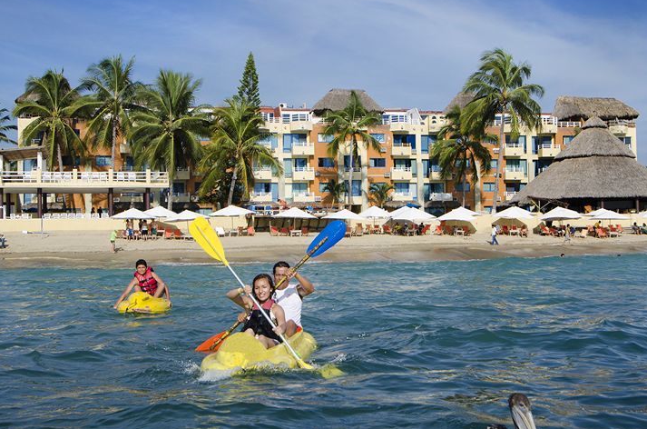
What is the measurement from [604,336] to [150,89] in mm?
42089

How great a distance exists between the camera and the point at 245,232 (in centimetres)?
4222

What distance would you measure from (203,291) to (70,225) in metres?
25.5

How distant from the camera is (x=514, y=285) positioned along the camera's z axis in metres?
21.5

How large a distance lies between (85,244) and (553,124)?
44.1 meters

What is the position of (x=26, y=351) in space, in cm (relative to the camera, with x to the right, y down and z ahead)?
(-515, 237, 1144)

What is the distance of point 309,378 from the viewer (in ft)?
30.6

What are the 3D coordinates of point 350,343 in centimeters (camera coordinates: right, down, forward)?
(50, 237, 1217)

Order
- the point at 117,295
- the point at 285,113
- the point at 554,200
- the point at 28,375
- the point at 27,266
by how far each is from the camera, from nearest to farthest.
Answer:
the point at 28,375
the point at 117,295
the point at 27,266
the point at 554,200
the point at 285,113

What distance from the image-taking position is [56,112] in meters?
48.5

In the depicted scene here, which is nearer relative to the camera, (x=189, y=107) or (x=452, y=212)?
(x=452, y=212)

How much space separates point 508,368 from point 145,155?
4113cm

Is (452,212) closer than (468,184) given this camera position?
Yes

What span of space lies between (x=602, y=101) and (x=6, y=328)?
204 ft

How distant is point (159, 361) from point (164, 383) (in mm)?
1372

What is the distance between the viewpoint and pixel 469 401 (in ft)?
27.0

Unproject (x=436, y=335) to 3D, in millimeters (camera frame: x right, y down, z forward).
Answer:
(2206, 2356, 12854)

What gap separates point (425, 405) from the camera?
26.6 ft

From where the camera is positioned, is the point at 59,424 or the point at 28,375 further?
the point at 28,375

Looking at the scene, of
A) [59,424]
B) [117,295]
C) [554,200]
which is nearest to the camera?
[59,424]

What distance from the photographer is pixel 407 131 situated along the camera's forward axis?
59564 millimetres

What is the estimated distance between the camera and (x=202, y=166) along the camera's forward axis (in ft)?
158

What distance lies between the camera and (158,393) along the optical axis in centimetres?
871
